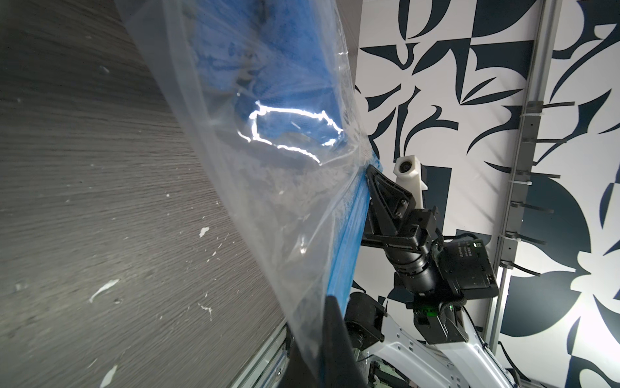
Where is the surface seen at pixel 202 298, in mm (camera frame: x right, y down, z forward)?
(-105, 96, 224)

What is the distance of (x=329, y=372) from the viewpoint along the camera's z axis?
6.2cm

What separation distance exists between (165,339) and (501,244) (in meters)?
0.728

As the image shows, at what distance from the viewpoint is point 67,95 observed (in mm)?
120

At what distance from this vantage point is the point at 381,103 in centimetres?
66.7

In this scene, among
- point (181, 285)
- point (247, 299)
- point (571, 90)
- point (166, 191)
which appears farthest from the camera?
point (571, 90)

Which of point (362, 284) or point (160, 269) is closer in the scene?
point (160, 269)

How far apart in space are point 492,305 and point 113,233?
0.813 m

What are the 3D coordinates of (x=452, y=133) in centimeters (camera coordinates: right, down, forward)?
(40.0, -15.8, 59.6)

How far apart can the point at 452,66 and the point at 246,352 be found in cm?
75.8

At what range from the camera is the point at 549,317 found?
555mm

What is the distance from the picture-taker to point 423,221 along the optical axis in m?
0.251

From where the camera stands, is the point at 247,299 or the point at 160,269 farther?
the point at 247,299

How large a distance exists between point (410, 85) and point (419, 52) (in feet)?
0.283

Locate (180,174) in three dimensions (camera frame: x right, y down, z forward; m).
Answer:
(-0.106, -0.016, 0.183)

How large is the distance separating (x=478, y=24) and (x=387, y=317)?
709 millimetres

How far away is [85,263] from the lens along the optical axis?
0.138 m

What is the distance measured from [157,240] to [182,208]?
1.09 inches

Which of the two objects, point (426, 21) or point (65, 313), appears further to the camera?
point (426, 21)

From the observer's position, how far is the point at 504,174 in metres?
0.558

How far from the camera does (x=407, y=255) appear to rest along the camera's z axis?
271 mm

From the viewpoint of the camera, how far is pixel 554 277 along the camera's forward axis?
0.539 m

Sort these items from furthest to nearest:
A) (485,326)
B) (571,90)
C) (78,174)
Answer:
(485,326) → (571,90) → (78,174)
